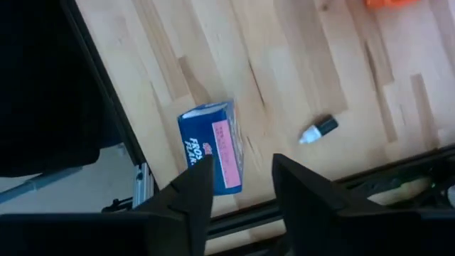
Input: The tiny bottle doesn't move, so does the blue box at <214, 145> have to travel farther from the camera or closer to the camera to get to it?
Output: farther
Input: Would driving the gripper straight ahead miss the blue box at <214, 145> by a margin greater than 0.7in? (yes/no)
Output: yes
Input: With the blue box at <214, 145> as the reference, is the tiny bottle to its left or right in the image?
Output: right
